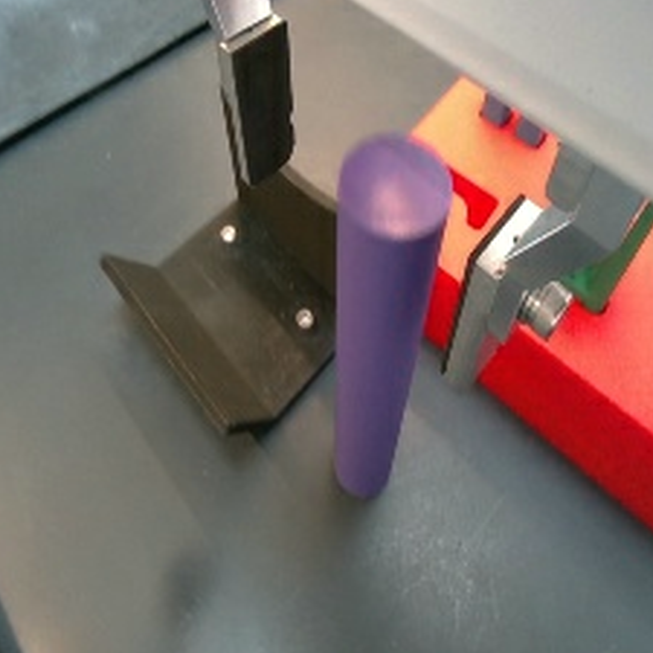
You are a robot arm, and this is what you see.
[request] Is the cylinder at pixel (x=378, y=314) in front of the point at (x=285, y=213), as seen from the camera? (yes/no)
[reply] Yes
